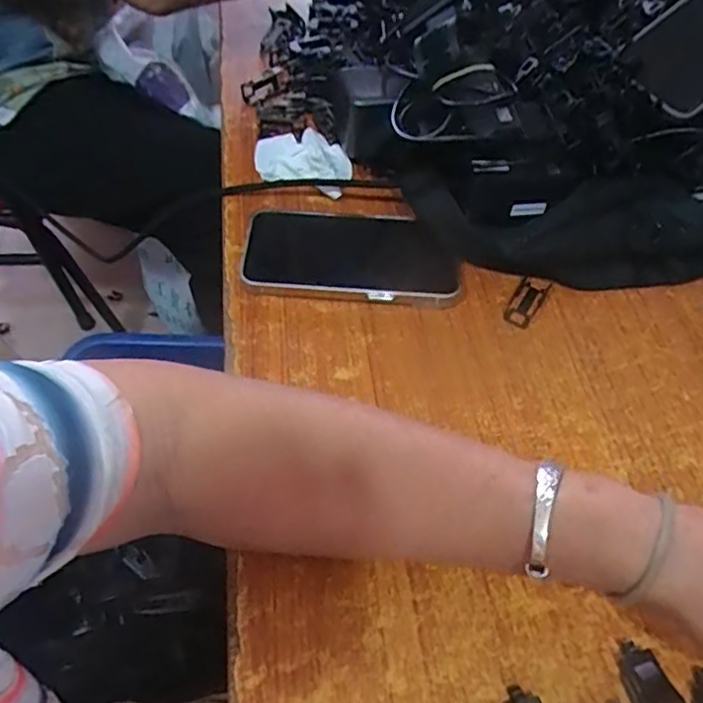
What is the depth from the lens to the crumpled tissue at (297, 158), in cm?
47.6
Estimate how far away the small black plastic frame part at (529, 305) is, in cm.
42.1
